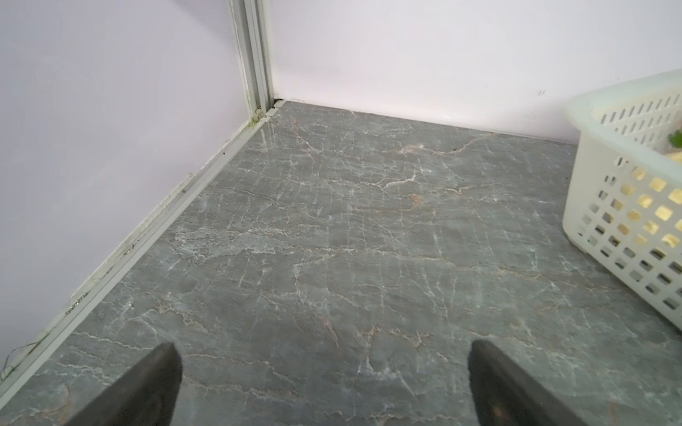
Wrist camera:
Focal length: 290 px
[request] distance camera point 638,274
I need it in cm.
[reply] 22.5 cm
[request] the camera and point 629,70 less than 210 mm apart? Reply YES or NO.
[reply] NO
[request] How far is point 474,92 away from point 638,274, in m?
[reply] 0.266 m
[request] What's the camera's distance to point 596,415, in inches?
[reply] 7.2 in
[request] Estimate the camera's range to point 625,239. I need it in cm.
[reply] 21.9 cm
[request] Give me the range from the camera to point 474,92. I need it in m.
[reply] 0.403 m
